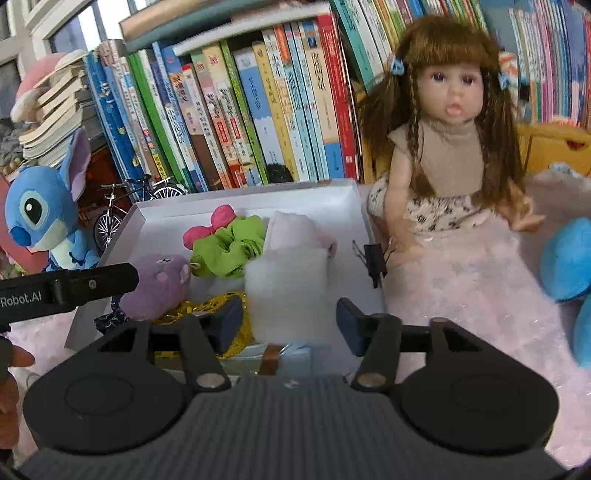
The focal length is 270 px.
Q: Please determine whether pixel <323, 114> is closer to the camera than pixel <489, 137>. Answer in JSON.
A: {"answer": false}
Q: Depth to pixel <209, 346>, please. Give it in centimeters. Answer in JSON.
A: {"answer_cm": 7.2}
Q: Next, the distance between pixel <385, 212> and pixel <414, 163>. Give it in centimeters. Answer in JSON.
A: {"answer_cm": 5.7}
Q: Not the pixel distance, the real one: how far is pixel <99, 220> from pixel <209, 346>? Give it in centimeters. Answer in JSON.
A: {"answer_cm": 40.2}
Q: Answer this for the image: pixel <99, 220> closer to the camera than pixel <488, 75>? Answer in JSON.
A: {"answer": false}
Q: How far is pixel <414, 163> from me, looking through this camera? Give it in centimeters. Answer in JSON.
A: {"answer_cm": 23.7}
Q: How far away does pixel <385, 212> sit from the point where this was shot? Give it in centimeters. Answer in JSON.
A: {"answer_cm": 25.1}
